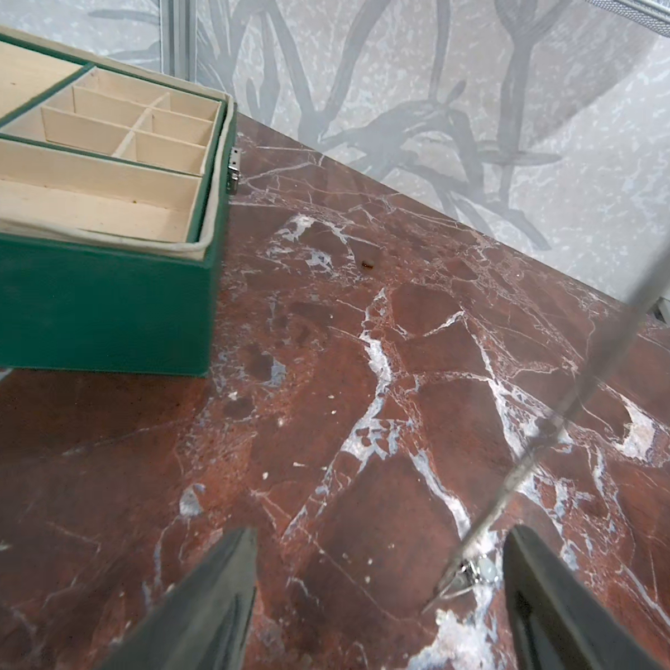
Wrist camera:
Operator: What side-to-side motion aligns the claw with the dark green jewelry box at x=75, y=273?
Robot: Left 107 millimetres.
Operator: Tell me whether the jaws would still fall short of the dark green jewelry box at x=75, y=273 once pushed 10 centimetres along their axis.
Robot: No.
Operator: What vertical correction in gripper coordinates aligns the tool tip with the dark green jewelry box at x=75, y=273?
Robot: Up 46 millimetres.
